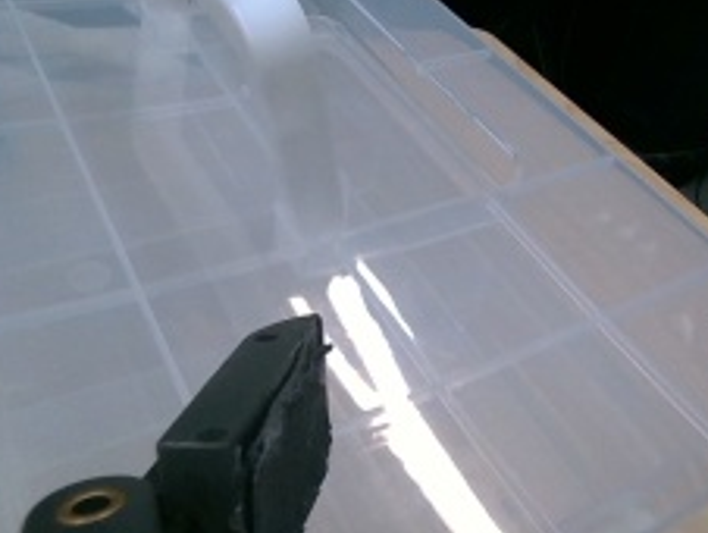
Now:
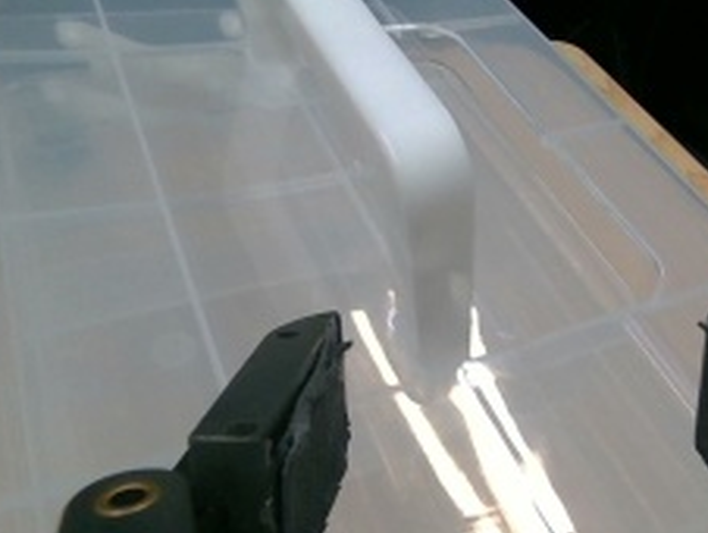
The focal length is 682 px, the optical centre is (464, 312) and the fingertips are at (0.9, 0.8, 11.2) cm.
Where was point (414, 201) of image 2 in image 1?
[266, 68]
